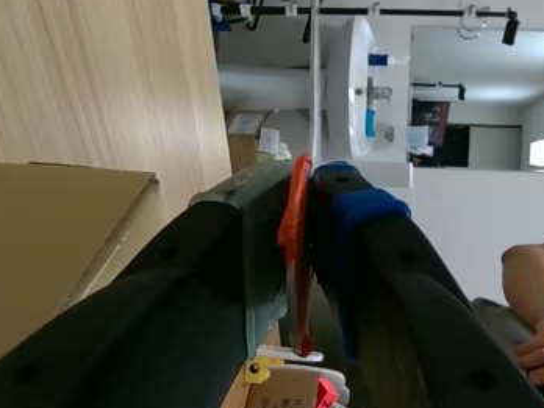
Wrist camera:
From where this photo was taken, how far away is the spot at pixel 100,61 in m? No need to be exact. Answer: roughly 0.4 m
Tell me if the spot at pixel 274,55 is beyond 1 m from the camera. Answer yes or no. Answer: yes
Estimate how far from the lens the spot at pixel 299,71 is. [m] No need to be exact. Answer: roughly 2.3 m
